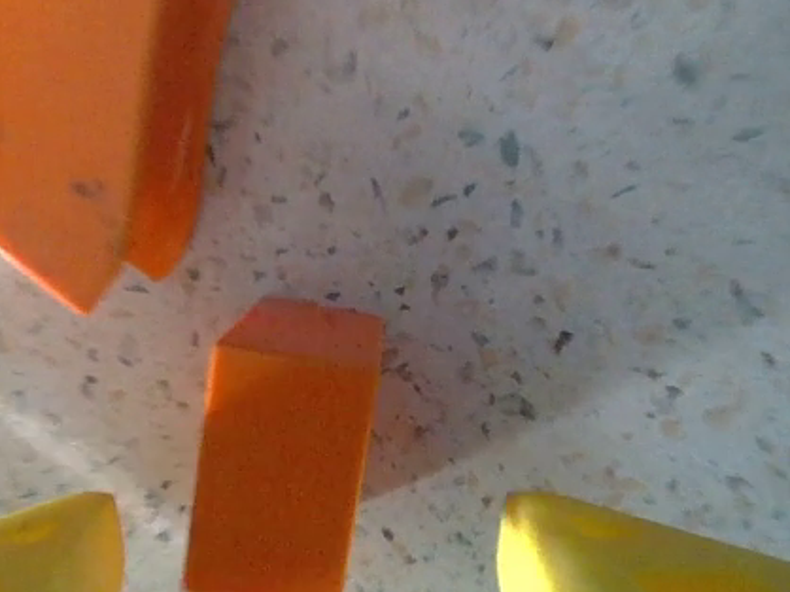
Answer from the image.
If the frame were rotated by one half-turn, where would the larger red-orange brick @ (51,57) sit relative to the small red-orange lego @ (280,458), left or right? right
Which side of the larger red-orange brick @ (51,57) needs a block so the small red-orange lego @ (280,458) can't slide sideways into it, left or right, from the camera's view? right
